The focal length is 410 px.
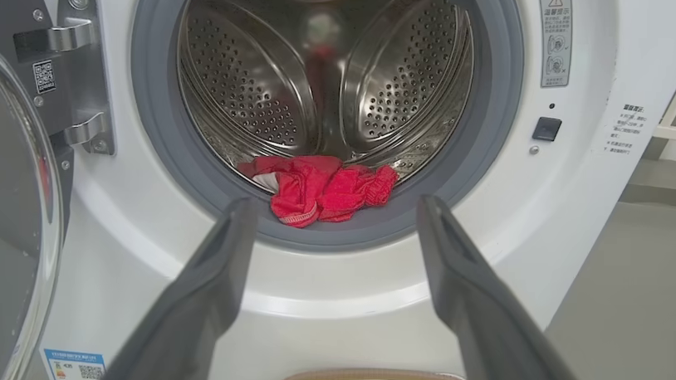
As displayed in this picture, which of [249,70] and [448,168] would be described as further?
[249,70]

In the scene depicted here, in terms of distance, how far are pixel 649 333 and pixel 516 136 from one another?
760 millimetres

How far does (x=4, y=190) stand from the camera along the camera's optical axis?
210mm

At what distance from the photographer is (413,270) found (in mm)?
454

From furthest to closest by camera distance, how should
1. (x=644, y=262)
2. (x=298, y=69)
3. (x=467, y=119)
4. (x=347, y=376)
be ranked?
(x=644, y=262), (x=298, y=69), (x=347, y=376), (x=467, y=119)

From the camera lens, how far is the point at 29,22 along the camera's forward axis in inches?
9.80

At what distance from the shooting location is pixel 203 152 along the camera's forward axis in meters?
0.407

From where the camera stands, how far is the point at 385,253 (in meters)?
0.443

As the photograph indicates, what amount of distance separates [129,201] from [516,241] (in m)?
0.393

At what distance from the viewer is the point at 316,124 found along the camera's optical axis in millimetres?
742

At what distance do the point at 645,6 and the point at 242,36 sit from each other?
21.84 inches

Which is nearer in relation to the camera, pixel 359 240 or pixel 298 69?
pixel 359 240

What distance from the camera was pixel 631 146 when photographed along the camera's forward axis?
14.52 inches

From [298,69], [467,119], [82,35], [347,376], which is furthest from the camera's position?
[298,69]

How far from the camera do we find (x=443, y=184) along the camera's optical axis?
40.1 centimetres

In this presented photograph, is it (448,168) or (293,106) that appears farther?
(293,106)

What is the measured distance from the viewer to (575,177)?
15.03 inches

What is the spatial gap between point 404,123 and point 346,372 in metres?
0.424

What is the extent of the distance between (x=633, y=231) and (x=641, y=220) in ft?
0.325

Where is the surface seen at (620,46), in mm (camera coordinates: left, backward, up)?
(-233, -319, 118)

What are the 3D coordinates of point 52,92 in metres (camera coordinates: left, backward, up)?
(0.206, -0.281, 0.070)

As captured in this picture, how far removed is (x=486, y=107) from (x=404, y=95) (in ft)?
1.138

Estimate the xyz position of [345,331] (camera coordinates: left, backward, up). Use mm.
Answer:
(-10, -471, -164)
